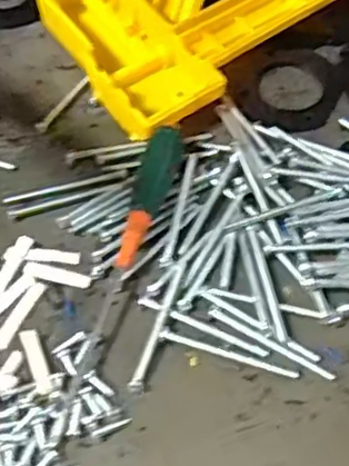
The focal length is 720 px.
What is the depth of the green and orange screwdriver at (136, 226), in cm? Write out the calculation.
Edges: (172, 126), (83, 362)
Actual span across the line of sight ~ 10.8 cm
Span in the image = sqrt((172 - 83)**2 + (362 - 126)**2) = 252 px
Depth = focal length * actual span / span in the image = 720 * 10.8 / 252 = 30.9 cm
